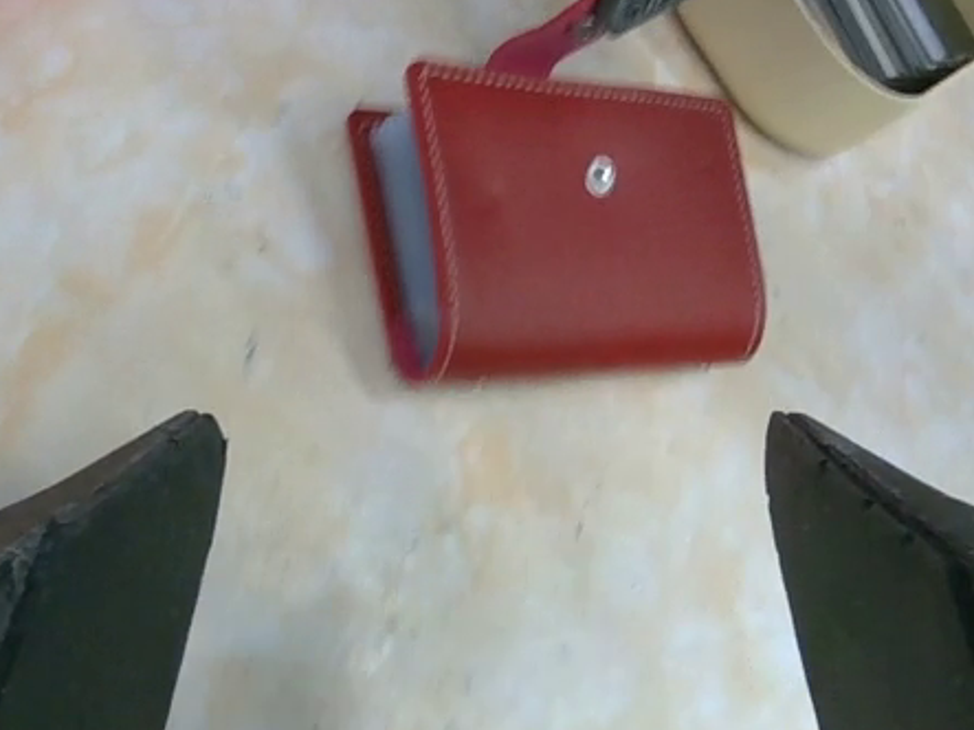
The vector from the beige tray at column 812, row 102 to the card holder at column 552, row 187 has a length of 13.0 centimeters.
For the card holder at column 552, row 187, the width is 7.2 centimeters.
The z-distance from the camera to the card holder at column 552, row 187 is 22.6 centimeters.
